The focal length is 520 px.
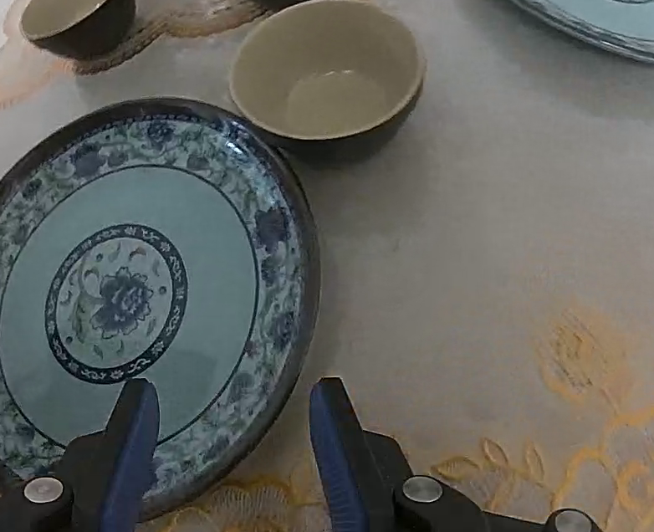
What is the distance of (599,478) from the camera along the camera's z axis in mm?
121

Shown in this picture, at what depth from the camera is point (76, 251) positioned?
0.556ft

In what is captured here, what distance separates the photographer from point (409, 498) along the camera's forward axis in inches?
3.06

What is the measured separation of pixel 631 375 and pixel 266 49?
15.2 cm

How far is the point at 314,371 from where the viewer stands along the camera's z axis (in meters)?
0.15

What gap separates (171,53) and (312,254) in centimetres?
12.9

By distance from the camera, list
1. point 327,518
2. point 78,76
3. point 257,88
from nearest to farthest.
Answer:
point 327,518 → point 257,88 → point 78,76

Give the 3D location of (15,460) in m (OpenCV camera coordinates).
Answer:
(-0.099, 0.065, 0.137)

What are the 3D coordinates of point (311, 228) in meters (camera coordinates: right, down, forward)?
(-0.004, -0.010, 0.143)

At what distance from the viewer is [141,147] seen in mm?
177

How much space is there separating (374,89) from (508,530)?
138 mm

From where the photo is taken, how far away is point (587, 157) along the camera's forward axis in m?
0.15

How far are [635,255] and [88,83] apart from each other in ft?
0.77

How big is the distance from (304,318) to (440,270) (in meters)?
0.04

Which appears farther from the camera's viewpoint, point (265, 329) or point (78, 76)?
point (78, 76)

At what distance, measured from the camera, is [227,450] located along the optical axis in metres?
0.13

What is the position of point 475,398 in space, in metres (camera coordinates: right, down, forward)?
(0.042, 0.036, 0.136)

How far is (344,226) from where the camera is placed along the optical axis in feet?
0.53

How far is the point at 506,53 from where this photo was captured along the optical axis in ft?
0.57

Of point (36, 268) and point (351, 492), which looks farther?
point (36, 268)

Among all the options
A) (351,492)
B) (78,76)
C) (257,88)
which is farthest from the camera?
(78,76)

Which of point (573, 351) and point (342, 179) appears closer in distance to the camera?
point (573, 351)

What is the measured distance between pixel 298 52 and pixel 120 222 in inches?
3.40
